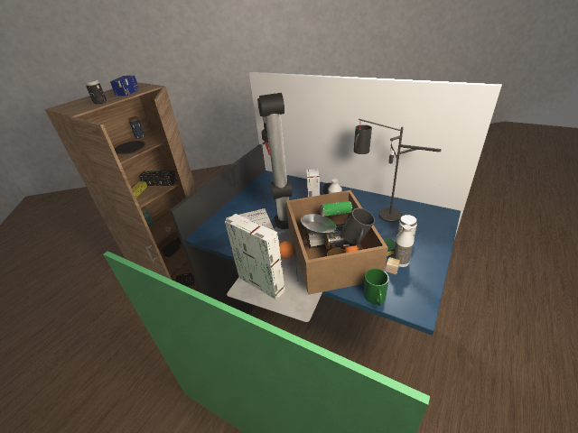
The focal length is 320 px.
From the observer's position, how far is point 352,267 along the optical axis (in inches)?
45.99

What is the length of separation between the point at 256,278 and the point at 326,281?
0.266 metres

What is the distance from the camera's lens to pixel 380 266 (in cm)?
119.4

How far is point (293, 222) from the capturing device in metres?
1.300

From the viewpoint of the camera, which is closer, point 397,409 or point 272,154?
point 397,409

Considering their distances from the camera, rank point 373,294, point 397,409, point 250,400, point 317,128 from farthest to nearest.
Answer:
1. point 317,128
2. point 250,400
3. point 373,294
4. point 397,409

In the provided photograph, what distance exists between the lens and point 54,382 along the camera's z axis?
2010 mm

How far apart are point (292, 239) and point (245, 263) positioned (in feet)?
1.048

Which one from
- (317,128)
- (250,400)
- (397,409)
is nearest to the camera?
(397,409)

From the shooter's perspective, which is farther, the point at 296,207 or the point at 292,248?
the point at 296,207

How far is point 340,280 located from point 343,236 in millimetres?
166

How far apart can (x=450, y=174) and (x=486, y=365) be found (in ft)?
3.999

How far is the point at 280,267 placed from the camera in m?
1.150

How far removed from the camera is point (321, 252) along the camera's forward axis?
1.388 m

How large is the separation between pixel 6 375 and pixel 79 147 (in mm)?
1646

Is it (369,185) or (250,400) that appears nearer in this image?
(250,400)

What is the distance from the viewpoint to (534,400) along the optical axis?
5.626ft

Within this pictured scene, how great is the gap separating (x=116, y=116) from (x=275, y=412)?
1.806m

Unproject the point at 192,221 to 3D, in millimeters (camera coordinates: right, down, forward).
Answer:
(-469, 24, 1559)

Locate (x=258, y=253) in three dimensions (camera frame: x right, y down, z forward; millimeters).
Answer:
(-104, 129, 1103)

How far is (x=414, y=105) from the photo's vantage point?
138.4 cm

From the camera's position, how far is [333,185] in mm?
1563

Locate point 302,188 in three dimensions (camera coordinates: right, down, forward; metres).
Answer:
(0.075, -0.157, 1.821)
